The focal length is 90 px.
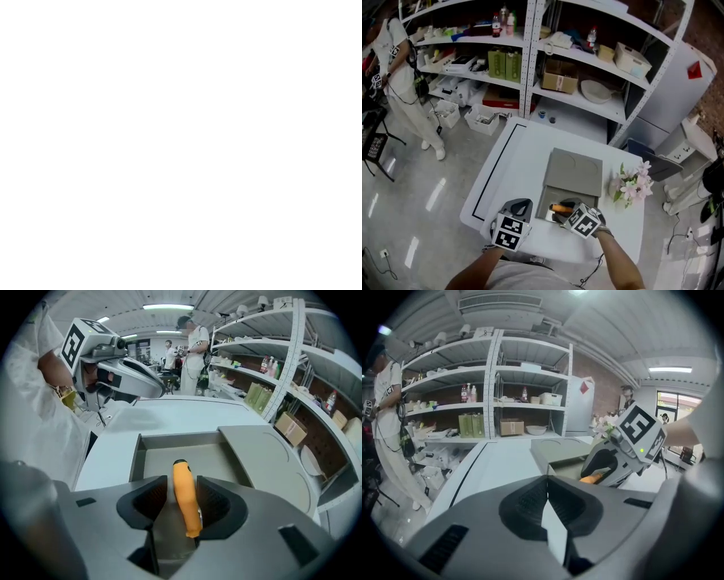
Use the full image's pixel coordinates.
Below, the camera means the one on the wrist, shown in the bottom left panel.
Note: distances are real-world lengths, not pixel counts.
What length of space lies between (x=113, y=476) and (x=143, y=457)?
6.2 centimetres

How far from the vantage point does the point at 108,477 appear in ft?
0.352

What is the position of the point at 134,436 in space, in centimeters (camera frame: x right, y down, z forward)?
(-10.0, 0.2, 16.8)

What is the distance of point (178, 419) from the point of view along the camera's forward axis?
0.231 meters

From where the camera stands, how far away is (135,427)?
0.188 metres

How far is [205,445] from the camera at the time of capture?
0.548 feet

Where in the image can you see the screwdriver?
[185,499]

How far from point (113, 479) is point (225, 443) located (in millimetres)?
219

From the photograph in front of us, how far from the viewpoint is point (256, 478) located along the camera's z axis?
0.258 ft

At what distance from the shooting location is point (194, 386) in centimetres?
105.8

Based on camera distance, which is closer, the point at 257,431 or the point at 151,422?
the point at 257,431

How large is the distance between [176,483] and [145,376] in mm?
154

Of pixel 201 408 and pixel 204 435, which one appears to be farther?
pixel 201 408

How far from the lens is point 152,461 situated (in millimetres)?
136

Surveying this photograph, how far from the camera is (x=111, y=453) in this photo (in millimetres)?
132

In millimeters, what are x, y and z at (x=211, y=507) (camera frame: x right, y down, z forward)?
(28, 67, 64)

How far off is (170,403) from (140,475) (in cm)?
26.1

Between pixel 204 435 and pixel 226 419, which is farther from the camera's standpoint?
pixel 226 419
